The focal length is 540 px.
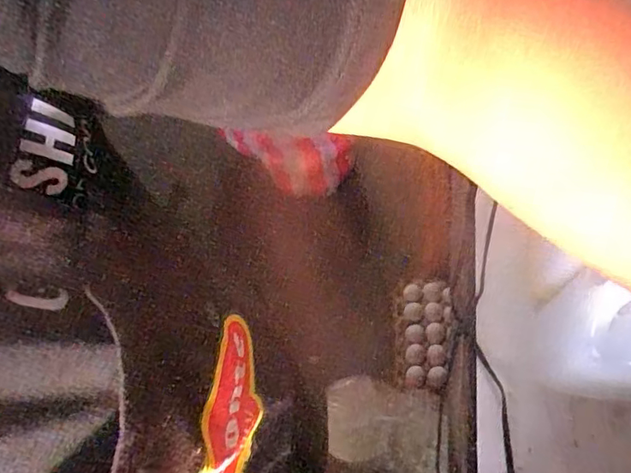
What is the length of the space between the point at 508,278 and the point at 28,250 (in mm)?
613

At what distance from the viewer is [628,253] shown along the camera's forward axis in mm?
169

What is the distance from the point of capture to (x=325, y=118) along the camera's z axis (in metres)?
0.20

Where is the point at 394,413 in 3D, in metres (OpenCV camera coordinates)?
(0.108, 0.242, 0.727)

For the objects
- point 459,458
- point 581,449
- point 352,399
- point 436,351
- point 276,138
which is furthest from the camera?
point 276,138

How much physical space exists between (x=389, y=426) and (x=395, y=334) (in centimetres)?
52.1

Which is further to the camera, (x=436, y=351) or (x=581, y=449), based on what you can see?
(x=436, y=351)

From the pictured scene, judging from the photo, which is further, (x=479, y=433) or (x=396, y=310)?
(x=396, y=310)

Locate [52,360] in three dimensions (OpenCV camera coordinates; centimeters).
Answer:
(-7.9, 3.7, 16.1)

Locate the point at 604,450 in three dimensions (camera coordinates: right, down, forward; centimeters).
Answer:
(30.1, 22.3, 55.2)

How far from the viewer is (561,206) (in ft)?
0.59

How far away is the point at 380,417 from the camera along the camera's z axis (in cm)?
71.5

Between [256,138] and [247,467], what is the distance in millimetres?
1196

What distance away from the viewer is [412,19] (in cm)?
17.0

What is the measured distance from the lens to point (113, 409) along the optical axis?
0.579 ft

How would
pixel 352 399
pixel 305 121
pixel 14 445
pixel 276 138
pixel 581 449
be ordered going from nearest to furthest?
pixel 14 445 < pixel 305 121 < pixel 581 449 < pixel 352 399 < pixel 276 138

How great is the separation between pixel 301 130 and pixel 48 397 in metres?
0.13

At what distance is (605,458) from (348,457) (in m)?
0.32

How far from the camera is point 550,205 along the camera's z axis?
0.18 metres

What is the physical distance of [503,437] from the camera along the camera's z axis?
57.2cm

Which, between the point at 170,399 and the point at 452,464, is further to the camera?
the point at 452,464

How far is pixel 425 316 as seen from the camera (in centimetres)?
124.0

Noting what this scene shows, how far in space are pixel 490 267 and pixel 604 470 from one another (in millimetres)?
259
